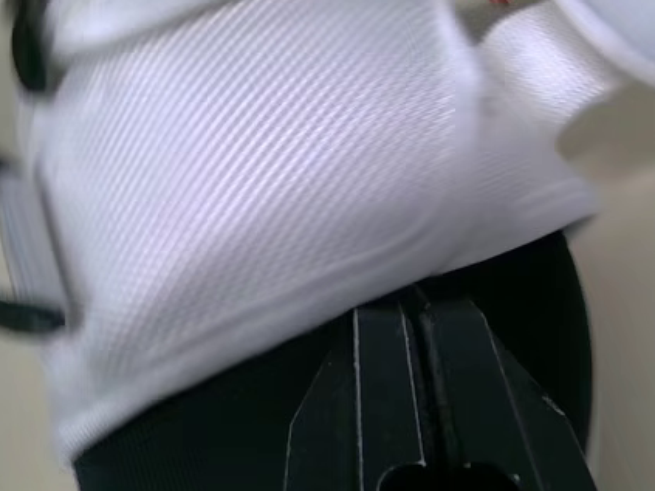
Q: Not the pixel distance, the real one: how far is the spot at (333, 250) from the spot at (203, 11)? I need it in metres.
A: Approximately 0.045 metres
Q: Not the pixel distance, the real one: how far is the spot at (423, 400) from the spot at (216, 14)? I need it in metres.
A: Approximately 0.068 metres
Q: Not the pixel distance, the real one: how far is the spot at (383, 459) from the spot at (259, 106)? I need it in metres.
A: Approximately 0.055 metres
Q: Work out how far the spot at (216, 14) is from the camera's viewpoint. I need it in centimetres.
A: Approximately 9.8 centimetres
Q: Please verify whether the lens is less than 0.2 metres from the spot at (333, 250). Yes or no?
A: Yes
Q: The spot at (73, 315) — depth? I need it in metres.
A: Approximately 0.092 metres
